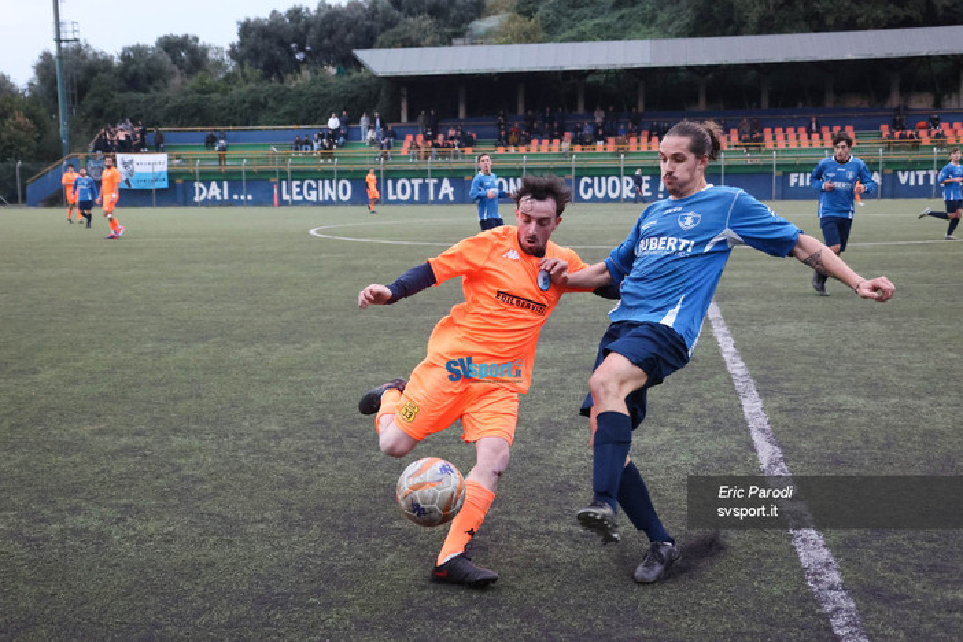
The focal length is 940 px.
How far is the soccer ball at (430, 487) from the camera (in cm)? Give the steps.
Edge pixels: (430, 457), (430, 527)
Physical size ~ 27.8 cm
Apparent size = 527 - 457 = 70 px
Distance from the camera = focal length * physical size / apparent size = 940 * 27.8 / 70 = 373.3 cm
